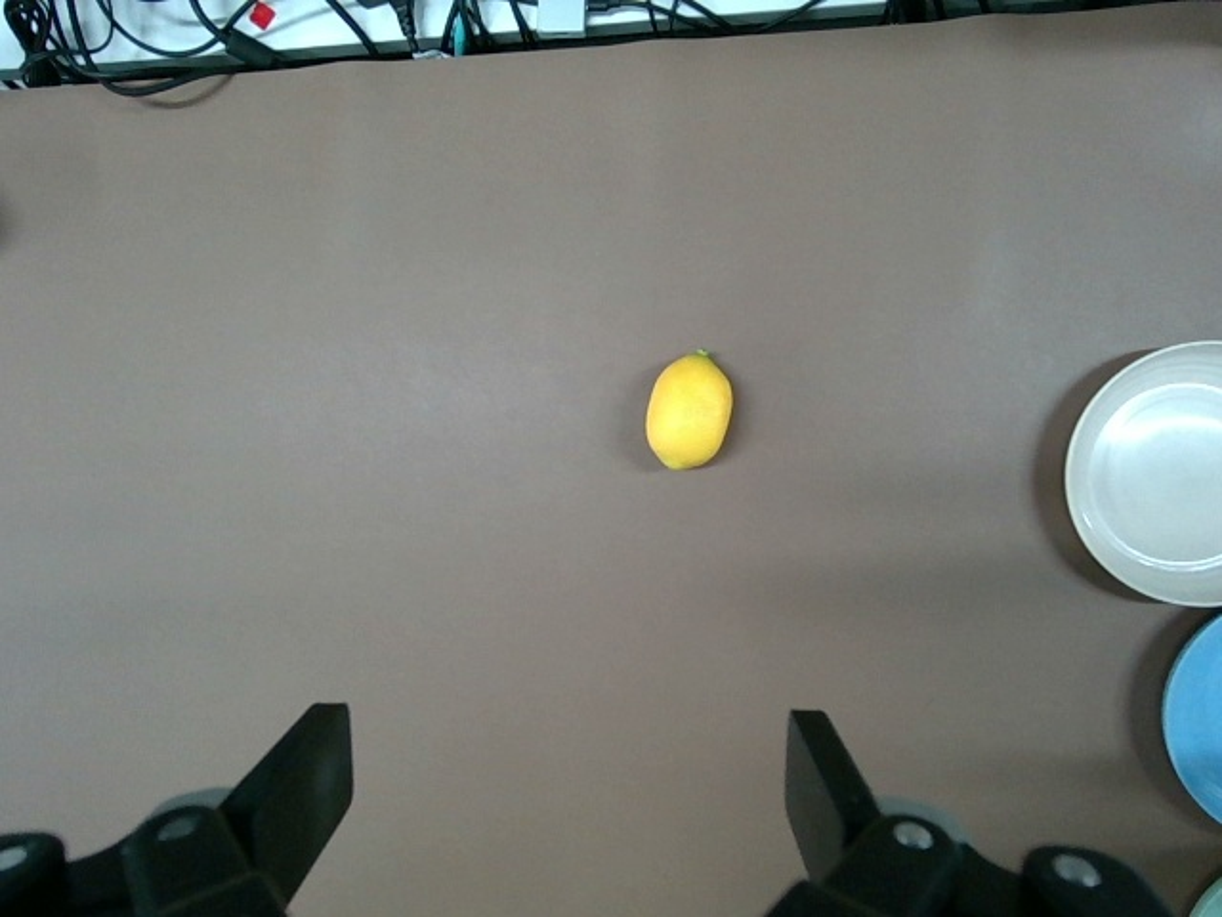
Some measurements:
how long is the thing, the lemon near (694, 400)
3.6 in, roughly.
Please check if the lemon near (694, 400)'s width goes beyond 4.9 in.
no
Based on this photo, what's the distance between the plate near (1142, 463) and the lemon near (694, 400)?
~13.7 in
